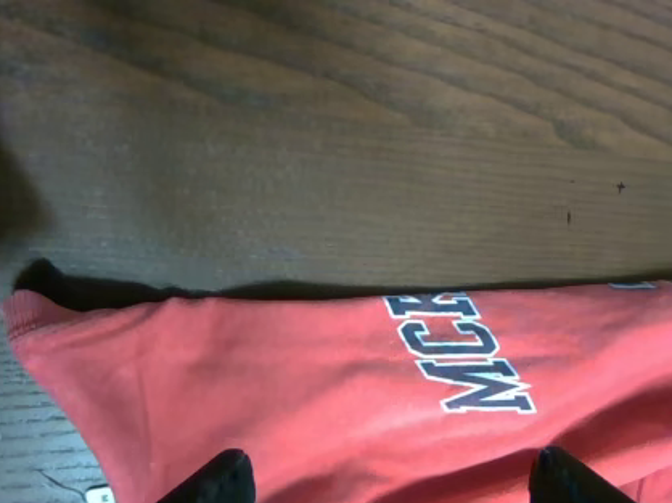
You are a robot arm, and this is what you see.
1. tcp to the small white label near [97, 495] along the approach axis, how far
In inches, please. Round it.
Approximately 3 in.
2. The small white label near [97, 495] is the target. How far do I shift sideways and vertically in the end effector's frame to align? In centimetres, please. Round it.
The gripper should go 12 cm to the left and 9 cm down.
